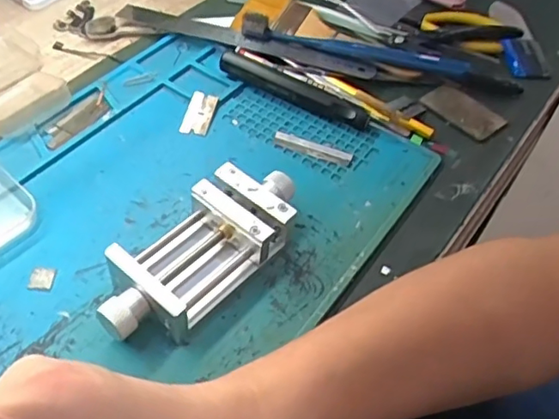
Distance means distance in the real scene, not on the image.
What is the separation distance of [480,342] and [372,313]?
54 mm

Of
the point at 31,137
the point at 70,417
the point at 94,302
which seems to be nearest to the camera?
the point at 70,417

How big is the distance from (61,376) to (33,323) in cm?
14.6

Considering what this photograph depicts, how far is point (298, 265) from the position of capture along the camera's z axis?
34.4 cm

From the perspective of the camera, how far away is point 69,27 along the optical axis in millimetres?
485

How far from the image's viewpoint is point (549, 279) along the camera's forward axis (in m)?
0.30

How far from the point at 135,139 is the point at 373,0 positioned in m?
0.25

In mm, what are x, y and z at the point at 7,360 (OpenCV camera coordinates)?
(-140, 78, 291)

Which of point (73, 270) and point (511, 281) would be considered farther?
point (73, 270)

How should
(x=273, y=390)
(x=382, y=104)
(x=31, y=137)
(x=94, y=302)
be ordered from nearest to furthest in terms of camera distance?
(x=273, y=390), (x=94, y=302), (x=31, y=137), (x=382, y=104)

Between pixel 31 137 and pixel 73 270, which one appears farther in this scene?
pixel 31 137

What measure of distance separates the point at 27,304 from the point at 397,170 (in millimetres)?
248

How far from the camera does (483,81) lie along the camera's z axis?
45.6 centimetres

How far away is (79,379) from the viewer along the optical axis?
0.18 meters

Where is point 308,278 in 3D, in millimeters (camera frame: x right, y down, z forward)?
(17, 40, 338)

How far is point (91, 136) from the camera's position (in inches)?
15.43

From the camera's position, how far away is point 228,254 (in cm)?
33.4

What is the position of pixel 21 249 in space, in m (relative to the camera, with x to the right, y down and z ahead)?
(-0.152, 0.023, 0.332)

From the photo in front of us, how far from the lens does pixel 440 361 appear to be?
26.8cm

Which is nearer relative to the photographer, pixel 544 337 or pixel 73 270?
pixel 544 337

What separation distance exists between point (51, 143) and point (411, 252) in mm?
250

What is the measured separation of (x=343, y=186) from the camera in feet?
1.27

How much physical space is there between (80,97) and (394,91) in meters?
0.24
